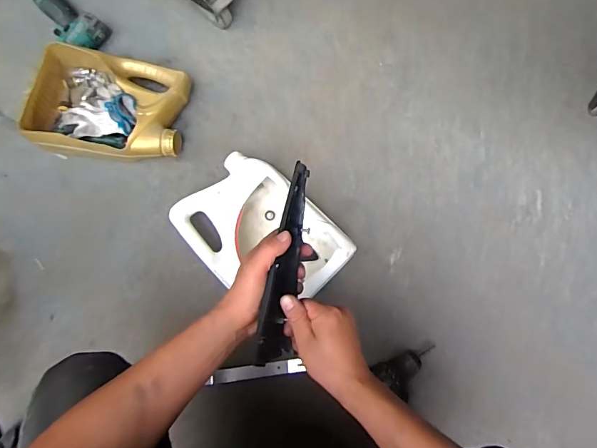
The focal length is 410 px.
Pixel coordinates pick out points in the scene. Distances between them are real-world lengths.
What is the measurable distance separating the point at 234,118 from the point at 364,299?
18.13 inches

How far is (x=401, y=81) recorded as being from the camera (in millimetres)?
901

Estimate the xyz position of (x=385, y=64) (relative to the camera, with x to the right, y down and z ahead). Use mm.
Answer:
(195, -358, 910)

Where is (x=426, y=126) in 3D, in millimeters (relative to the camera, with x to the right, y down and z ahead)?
(275, -210, 877)

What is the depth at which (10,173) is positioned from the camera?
0.848 meters

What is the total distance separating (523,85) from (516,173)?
0.208 metres

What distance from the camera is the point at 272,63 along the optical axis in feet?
2.962

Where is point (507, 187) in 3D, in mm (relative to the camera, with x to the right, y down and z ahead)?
(429, -76, 841)

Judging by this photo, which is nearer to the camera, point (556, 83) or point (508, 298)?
point (508, 298)

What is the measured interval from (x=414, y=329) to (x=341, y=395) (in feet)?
1.274

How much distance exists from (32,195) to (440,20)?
38.28 inches

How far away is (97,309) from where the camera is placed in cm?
77.6

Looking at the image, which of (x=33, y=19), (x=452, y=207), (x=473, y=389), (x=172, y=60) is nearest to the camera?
(x=473, y=389)

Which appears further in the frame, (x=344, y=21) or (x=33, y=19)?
(x=33, y=19)

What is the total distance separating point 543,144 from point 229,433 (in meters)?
0.843

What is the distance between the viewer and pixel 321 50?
2.963 ft

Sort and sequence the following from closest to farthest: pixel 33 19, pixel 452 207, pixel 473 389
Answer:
pixel 473 389 < pixel 452 207 < pixel 33 19

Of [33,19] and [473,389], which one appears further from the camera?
[33,19]

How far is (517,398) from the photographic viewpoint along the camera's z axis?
74.3 cm

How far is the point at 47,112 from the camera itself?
0.839 m

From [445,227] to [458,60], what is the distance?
391 millimetres

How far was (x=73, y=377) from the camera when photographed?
1.485ft

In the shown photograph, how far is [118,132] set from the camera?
2.605ft
